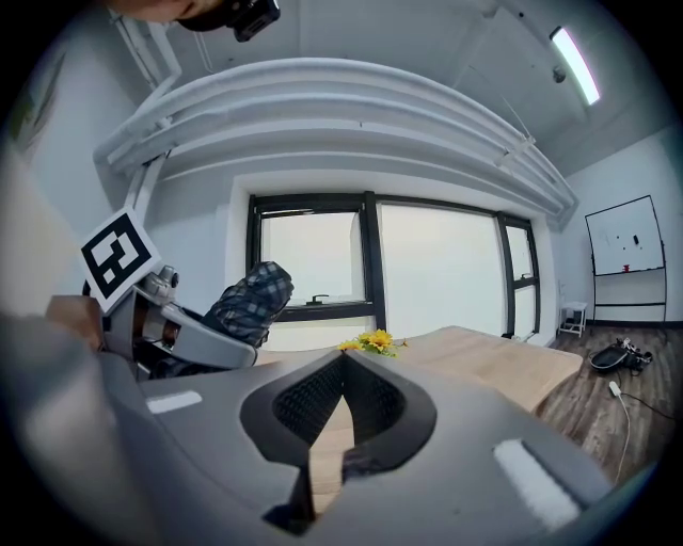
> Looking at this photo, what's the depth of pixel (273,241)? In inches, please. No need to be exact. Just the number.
46
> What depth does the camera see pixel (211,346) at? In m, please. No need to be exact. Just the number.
0.11
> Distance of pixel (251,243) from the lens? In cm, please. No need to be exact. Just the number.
105
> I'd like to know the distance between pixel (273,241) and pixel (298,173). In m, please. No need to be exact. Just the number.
0.54
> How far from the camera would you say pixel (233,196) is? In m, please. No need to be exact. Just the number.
0.83
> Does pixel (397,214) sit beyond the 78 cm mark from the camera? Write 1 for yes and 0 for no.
1
